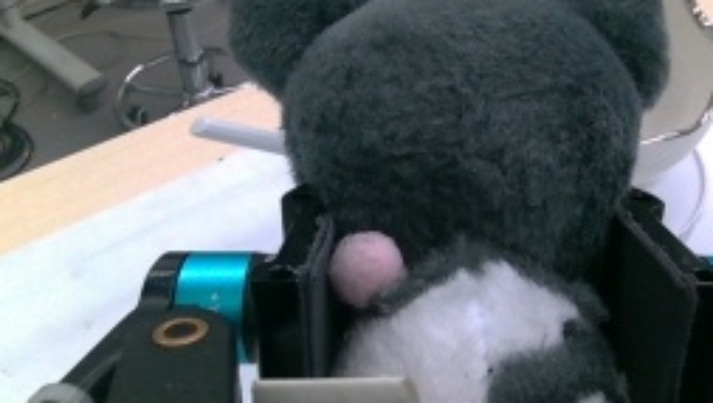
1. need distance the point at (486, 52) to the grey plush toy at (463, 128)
Around 10 millimetres.
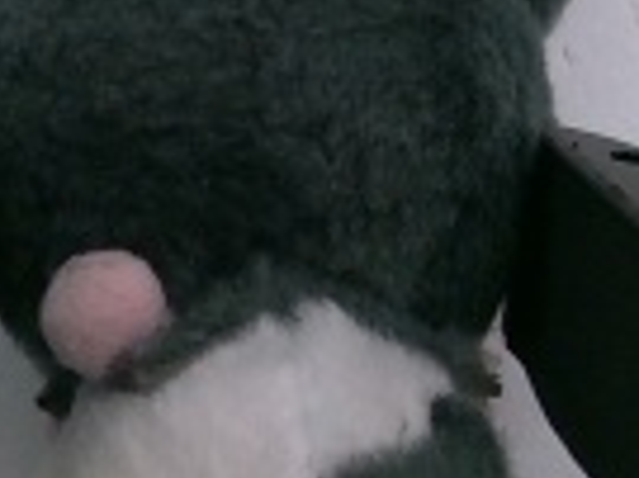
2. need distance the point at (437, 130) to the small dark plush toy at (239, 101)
Around 18 millimetres.
